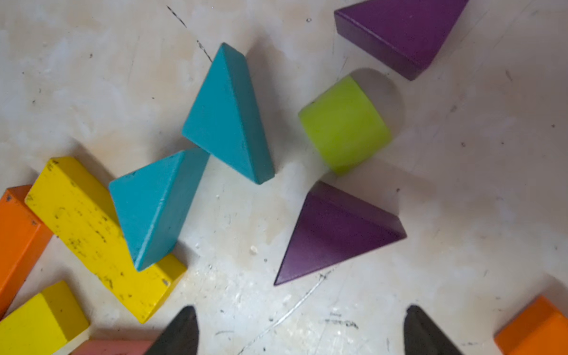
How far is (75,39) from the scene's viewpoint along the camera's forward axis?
17.5 cm

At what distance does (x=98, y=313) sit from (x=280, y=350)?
0.105 m

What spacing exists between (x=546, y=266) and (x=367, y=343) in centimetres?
8.8

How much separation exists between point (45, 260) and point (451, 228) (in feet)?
0.727

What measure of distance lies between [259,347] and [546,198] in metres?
0.152

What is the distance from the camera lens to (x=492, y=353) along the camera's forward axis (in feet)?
0.497

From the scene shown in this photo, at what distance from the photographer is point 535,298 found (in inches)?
5.71

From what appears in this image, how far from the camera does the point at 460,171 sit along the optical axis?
145 mm

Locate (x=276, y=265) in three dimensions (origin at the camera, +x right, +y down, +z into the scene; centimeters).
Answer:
(-0.3, 4.1, 16.7)

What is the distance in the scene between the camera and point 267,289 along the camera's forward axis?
0.555 feet

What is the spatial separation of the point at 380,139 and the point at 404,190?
2.9cm

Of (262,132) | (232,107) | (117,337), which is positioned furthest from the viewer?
(117,337)

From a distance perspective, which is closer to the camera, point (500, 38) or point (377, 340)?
point (500, 38)

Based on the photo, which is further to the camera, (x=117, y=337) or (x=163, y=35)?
(x=117, y=337)

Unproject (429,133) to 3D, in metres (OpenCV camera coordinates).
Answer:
(0.068, -0.019, 0.145)

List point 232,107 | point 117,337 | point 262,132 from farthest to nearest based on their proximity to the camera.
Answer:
point 117,337
point 262,132
point 232,107

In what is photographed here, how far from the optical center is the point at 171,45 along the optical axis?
165 millimetres

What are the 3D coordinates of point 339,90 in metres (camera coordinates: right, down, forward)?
(0.025, -0.036, 0.139)

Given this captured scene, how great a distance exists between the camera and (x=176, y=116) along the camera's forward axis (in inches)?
6.64

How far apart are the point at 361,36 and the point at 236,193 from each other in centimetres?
9.2

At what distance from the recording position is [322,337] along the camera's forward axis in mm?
166

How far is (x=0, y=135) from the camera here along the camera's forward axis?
0.191 meters

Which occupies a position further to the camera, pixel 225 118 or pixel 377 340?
pixel 377 340
